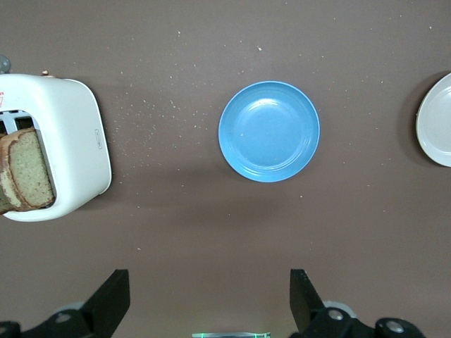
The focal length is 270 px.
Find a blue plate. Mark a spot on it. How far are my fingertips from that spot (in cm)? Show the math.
Where the fingertips would meet: at (210, 275), depth ~ 16.4 cm
Blue plate: at (268, 131), depth ~ 55.0 cm
Forward = object depth - fingertip depth = 55.0 - 16.4 = 38.6 cm
Right of the fingertips ~ 9.2 cm
Down from the fingertips ~ -14.4 cm
Distance = sqrt(forward**2 + right**2 + down**2) = sqrt(38.6**2 + 9.2**2 + (-14.4)**2) = 42.2 cm
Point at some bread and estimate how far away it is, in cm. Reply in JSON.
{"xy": [28, 176], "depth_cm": 36.7}
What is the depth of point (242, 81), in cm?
53.3
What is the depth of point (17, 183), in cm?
34.7
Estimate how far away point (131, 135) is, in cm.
55.5
